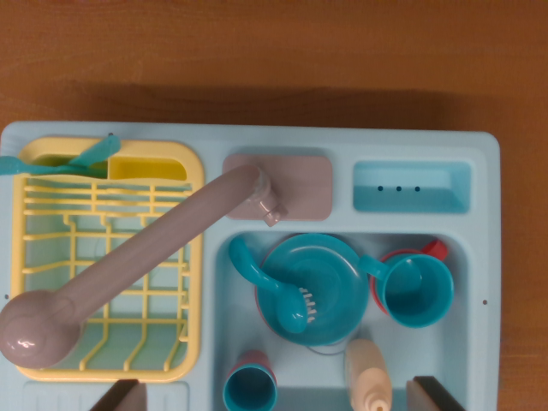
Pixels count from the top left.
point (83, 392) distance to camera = 40 cm
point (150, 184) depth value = 42 cm
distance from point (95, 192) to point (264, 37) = 22 cm
